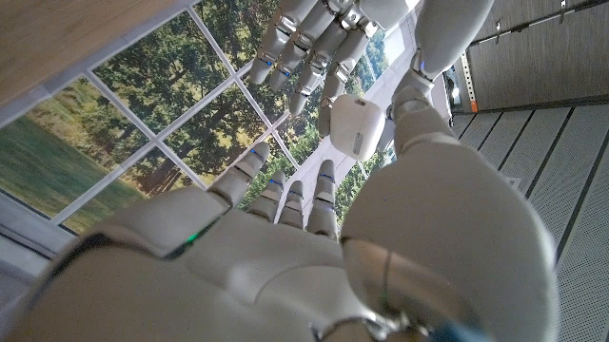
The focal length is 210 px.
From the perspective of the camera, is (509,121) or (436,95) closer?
(436,95)

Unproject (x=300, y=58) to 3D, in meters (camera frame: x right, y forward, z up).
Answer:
(-0.008, 0.202, 0.106)

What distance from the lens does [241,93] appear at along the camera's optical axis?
1.548 ft

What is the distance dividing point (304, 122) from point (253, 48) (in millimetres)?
195

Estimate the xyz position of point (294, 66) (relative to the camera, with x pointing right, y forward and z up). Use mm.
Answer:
(-14, 207, 102)

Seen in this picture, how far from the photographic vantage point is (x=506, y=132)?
5.475ft

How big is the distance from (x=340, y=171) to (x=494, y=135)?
177.3cm

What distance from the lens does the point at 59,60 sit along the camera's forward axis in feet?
0.978

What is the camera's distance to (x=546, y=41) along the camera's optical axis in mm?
1395

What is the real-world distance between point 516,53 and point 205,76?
2.127m

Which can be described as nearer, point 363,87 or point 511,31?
point 363,87

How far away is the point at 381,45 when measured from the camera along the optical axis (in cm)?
69.6

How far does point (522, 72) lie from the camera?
157.2cm

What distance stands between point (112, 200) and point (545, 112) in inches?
98.52

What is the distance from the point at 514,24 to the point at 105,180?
2.269m

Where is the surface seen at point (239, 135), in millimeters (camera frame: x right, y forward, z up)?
(-158, 483, 91)

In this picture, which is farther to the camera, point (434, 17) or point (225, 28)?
point (225, 28)

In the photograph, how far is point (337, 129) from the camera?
0.174 metres

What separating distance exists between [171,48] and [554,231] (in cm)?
180.0

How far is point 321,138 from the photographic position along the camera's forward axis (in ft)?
2.012

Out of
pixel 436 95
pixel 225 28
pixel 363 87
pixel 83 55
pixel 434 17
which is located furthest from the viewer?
pixel 436 95

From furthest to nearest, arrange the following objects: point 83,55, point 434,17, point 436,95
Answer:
point 436,95 > point 83,55 > point 434,17

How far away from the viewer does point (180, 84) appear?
40.7 cm
